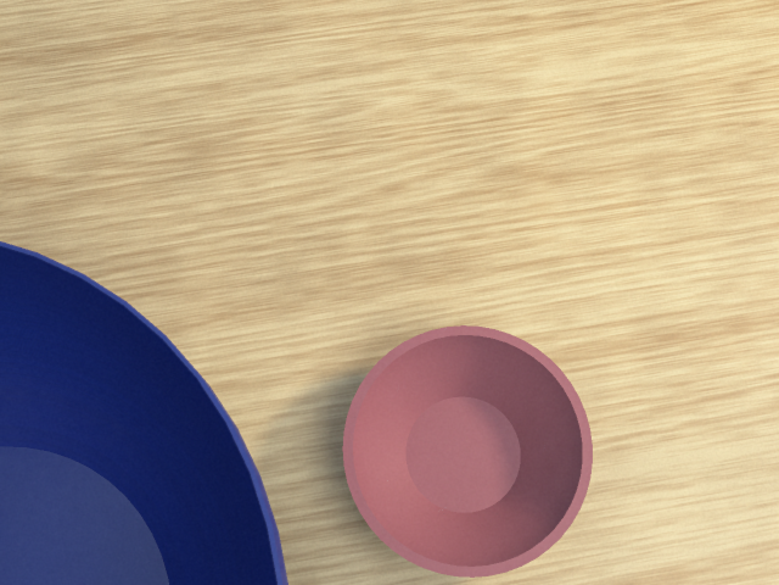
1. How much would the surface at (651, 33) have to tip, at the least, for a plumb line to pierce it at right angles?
approximately 0°
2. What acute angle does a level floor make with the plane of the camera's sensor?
approximately 16°
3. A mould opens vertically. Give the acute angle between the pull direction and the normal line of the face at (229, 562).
approximately 48°
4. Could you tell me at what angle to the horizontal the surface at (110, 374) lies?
approximately 58°
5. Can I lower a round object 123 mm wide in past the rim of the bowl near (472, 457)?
no
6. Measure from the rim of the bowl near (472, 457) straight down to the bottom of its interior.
approximately 20 mm
